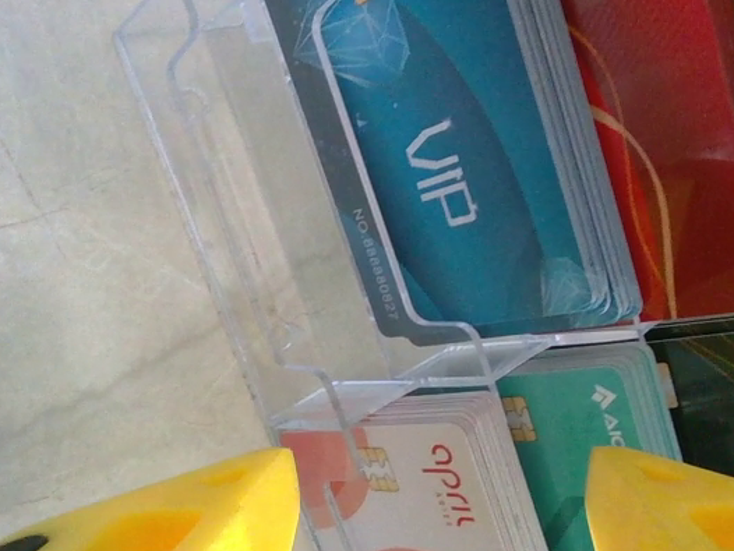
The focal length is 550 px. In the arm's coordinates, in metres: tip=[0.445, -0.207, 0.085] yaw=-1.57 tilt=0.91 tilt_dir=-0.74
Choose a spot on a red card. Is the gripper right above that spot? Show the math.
Red card: at (648, 6)
Where the gripper would land: (277, 439)
Error right in the picture ≈ 0.032 m
Error up in the picture ≈ 0.088 m
Picture right, in the arm's axes = (cos(yaw), sin(yaw)) = (cos(-1.57), sin(-1.57)) = (0.001, -1.000)
Picture up, in the arm's axes = (-sin(yaw), cos(yaw)) = (1.000, 0.001)
Move = error right * picture right + error up * picture up = 0.032 * (0.001, -1.000) + 0.088 * (1.000, 0.001) = (0.088, -0.032) m
New position = tip + move = (0.445, -0.207) + (0.088, -0.032) = (0.533, -0.239) m
Length of the move = sqrt(0.088^2 + (-0.032)^2) = 0.094 m
Lined up (within 0.02 m)? 0.094 >= 0.02, so no
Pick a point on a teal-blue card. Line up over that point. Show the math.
Teal-blue card: at (574, 401)
Where the gripper would land: (277, 439)
Error right in the picture ≈ 0.038 m
Error up in the picture ≈ 0.010 m
Picture right, in the arm's axes = (cos(yaw), sin(yaw)) = (cos(-1.57), sin(-1.57)) = (0.001, -1.000)
Picture up, in the arm's axes = (-sin(yaw), cos(yaw)) = (1.000, 0.001)
Move = error right * picture right + error up * picture up = 0.038 * (0.001, -1.000) + 0.010 * (1.000, 0.001) = (0.010, -0.038) m
New position = tip + move = (0.445, -0.207) + (0.010, -0.038) = (0.455, -0.245) m
Length of the move = sqrt(0.010^2 + (-0.038)^2) = 0.039 m
Lined up to begin with (within 0.02 m)? 0.039 >= 0.02, so no
